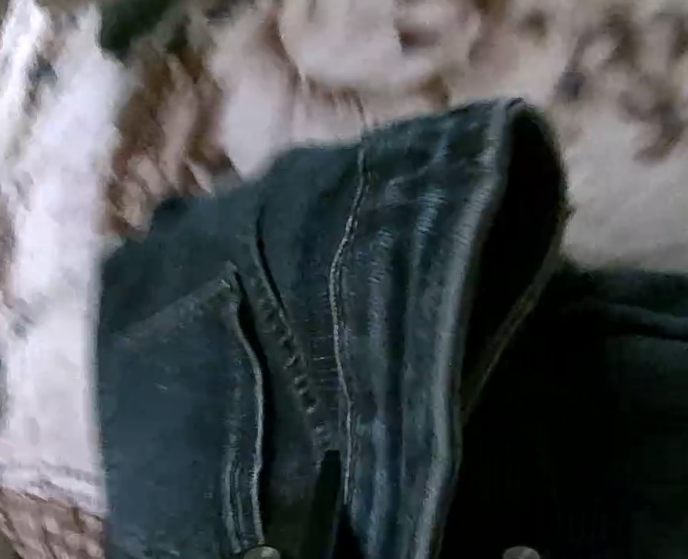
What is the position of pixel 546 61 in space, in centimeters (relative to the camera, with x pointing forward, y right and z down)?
(12.4, 5.7, -6.6)

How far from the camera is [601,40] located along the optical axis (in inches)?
4.48

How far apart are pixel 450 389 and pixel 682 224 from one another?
80 millimetres

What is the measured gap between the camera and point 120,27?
0.294 meters

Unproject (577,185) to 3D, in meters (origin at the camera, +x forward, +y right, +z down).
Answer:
(0.119, 0.062, -0.027)

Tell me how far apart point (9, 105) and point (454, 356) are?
66.6cm

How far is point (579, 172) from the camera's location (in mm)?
119

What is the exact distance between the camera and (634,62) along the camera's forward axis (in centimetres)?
10.8

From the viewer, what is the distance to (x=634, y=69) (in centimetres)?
10.8

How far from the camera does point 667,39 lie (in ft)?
0.336

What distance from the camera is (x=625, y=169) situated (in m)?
0.110

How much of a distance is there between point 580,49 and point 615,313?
77 mm

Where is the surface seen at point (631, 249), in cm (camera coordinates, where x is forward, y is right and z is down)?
(10.9, 7.3, -1.0)

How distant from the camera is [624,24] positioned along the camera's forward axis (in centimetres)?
11.0

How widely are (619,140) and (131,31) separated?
1.031ft

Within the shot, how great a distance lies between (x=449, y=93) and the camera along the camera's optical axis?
14.5cm
